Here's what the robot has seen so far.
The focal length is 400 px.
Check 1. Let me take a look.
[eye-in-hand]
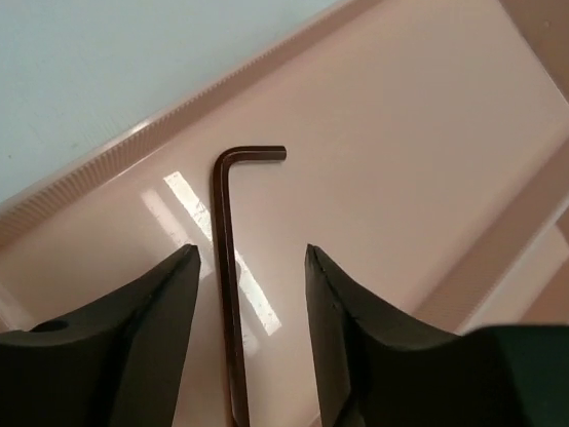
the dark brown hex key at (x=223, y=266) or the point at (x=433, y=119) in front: The dark brown hex key at (x=223, y=266)
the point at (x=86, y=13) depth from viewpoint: 37.6 cm
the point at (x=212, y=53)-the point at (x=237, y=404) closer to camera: The point at (x=237, y=404)
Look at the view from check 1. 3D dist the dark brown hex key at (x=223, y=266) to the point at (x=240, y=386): 5.7 cm
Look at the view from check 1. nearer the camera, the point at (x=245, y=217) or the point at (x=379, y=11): The point at (x=245, y=217)
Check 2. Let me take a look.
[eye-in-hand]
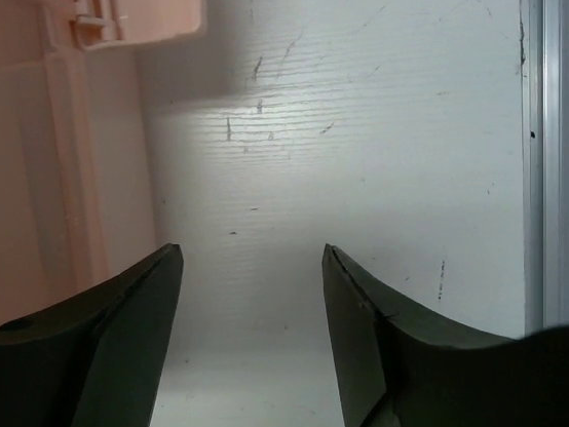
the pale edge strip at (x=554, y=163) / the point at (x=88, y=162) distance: 28.1 cm
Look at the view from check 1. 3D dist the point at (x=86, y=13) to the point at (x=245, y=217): 31.2 cm
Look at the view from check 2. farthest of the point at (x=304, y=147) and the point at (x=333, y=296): The point at (x=304, y=147)
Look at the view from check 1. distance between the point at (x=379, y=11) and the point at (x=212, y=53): 21.7 cm
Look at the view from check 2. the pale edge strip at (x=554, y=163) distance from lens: 27.1 cm
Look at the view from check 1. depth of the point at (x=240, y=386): 18.9 cm
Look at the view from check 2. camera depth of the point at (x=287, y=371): 28.2 cm
